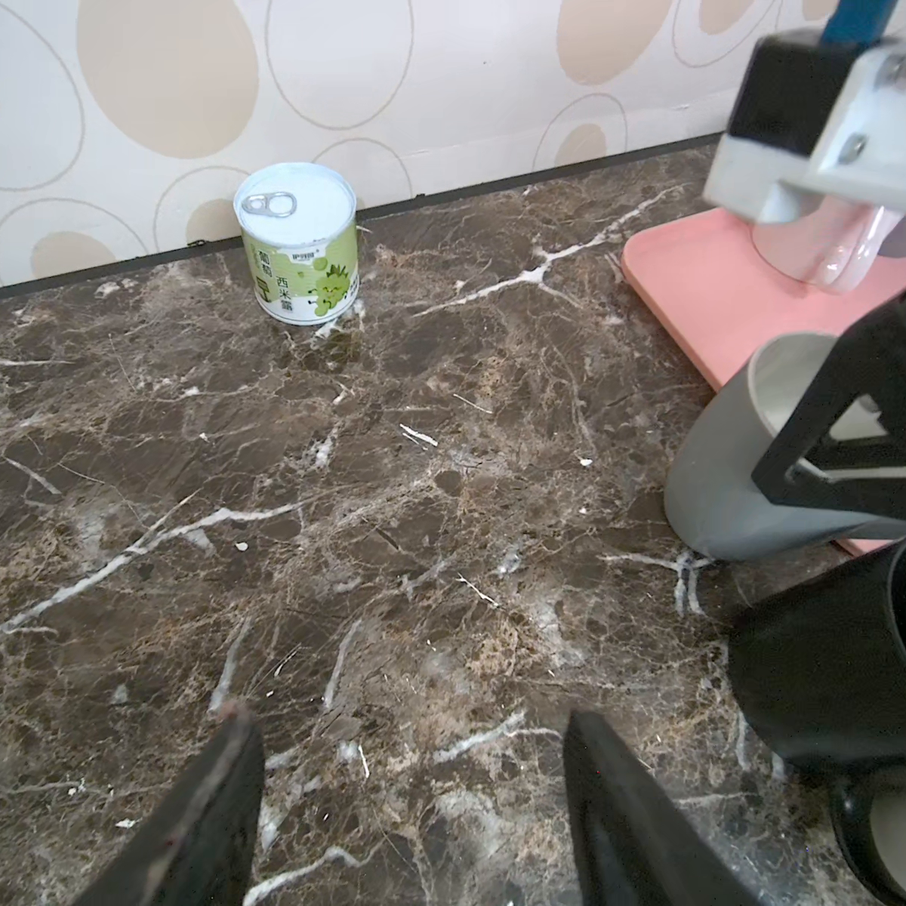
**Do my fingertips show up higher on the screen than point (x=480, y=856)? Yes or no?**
Yes.

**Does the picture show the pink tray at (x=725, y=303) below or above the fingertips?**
Above.

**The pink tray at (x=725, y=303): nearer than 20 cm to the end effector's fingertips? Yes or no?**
No.

